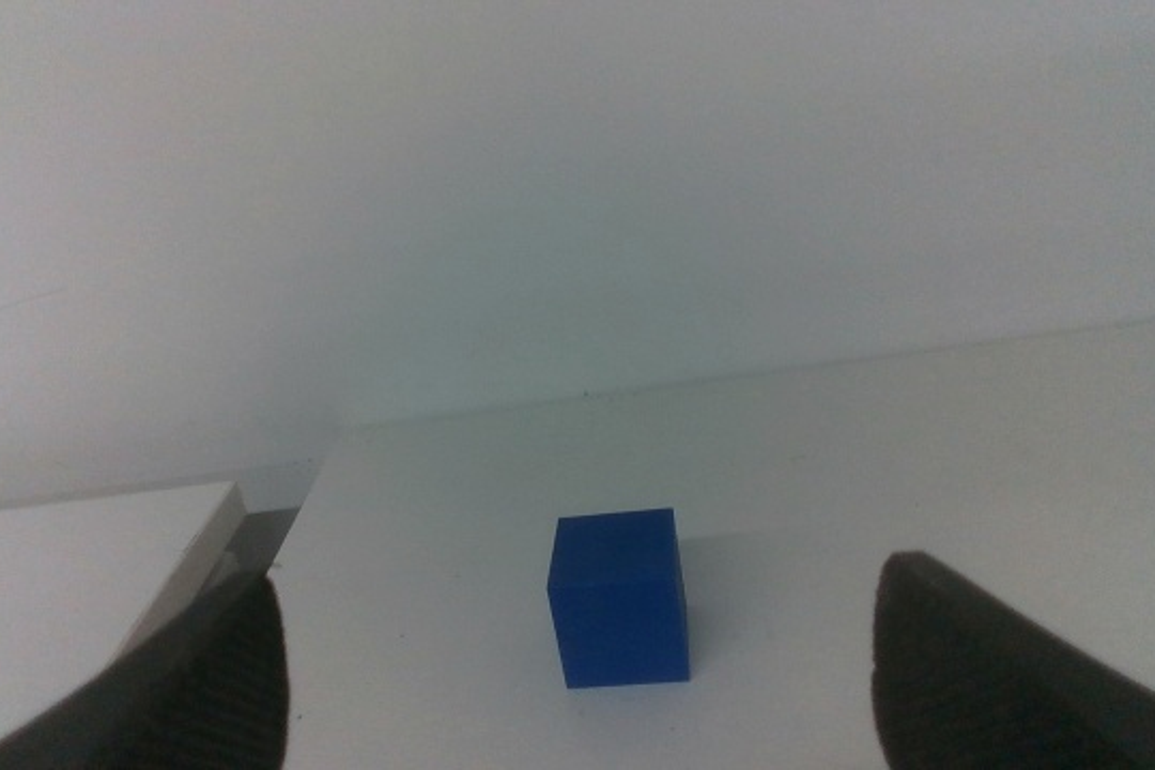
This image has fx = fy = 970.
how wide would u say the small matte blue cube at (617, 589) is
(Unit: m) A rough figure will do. I'd say 0.05 m.
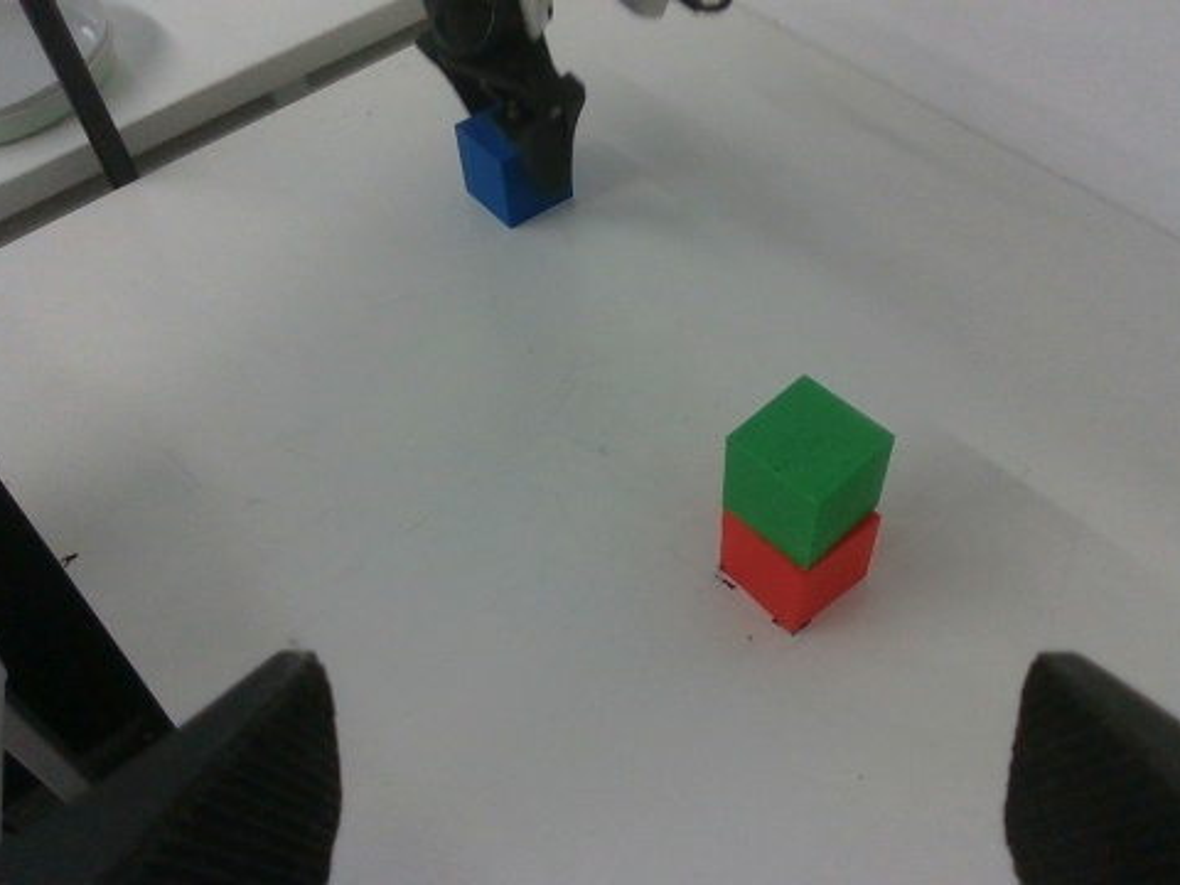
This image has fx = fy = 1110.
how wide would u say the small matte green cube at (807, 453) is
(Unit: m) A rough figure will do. I'd say 0.07 m.
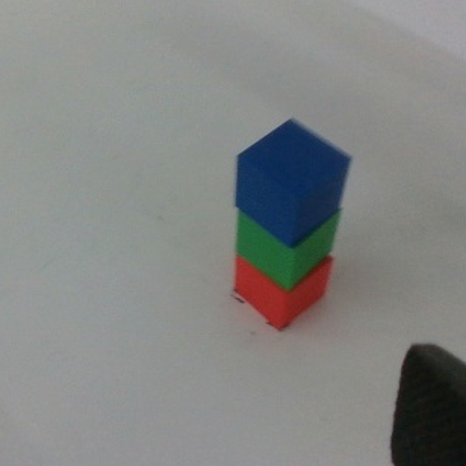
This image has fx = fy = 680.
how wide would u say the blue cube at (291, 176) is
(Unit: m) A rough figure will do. I'd say 0.07 m.
